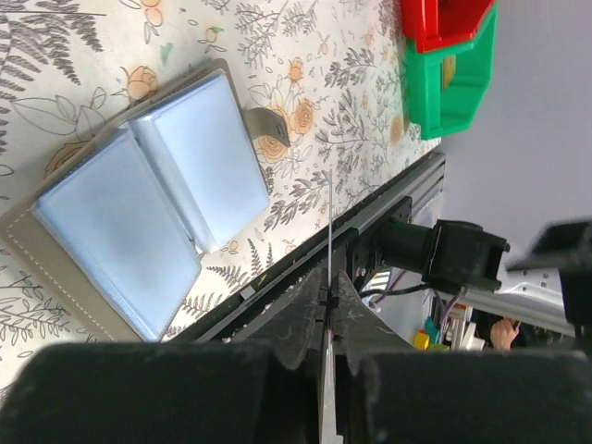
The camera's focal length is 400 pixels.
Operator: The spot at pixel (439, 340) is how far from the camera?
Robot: 94 cm.
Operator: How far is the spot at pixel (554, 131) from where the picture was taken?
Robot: 63 cm.
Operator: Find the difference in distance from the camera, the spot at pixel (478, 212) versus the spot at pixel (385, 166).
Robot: 25 cm.
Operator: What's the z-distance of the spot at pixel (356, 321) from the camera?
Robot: 9 cm.
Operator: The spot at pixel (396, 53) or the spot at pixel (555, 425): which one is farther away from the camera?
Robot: The spot at pixel (396, 53).
